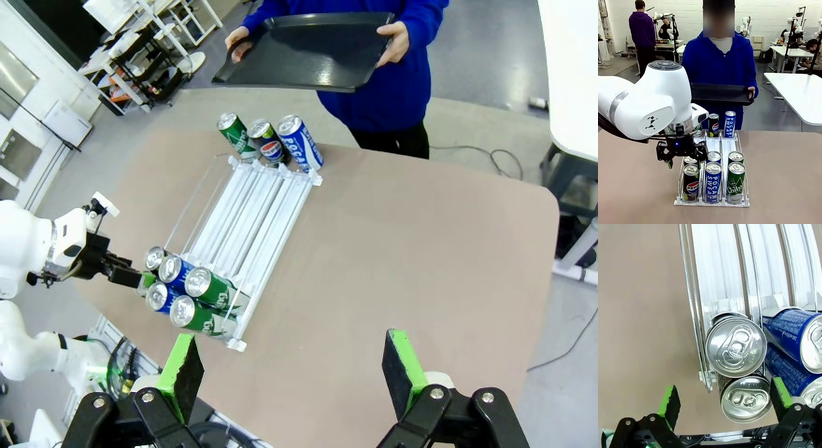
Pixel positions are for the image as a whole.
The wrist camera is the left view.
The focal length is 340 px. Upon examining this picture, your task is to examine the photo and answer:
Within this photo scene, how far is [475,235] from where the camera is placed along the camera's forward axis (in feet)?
1.739

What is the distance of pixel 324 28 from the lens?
60.1cm

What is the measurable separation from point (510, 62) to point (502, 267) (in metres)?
1.919

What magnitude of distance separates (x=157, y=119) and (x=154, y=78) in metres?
0.545

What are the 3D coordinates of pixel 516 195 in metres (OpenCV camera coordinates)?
(0.389, -0.066, 0.526)

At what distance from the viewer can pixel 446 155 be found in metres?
1.591

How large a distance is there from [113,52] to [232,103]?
44.77 inches

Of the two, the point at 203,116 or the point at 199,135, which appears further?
the point at 203,116

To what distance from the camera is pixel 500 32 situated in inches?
70.39

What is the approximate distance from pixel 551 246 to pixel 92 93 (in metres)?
4.494

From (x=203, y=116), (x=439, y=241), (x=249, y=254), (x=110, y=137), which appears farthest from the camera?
(x=110, y=137)

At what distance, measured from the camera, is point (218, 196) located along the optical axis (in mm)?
796

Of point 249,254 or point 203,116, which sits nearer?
point 249,254

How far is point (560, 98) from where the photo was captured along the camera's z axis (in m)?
0.566

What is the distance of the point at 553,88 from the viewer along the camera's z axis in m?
0.583

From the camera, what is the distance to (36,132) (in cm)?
293.0

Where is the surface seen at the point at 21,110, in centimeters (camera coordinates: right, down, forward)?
(-307.7, -134.4, 267.7)

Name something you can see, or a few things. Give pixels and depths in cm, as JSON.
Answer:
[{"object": "rack", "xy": [253, 213], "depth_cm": 72.2}]
